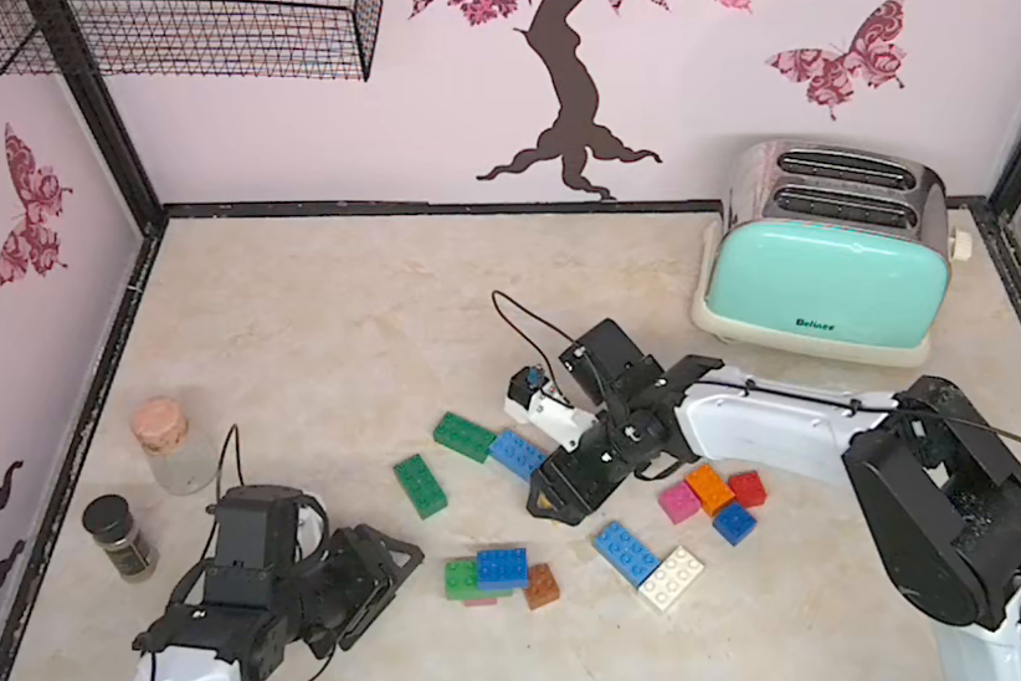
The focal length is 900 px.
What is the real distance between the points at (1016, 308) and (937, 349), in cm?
16.1
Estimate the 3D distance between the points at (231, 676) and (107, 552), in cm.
35.5
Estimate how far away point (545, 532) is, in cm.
93.2
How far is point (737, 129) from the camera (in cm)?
121.3
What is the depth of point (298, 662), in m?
0.857
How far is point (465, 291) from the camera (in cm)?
114.6
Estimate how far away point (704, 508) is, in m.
0.943
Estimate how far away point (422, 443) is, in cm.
100.1
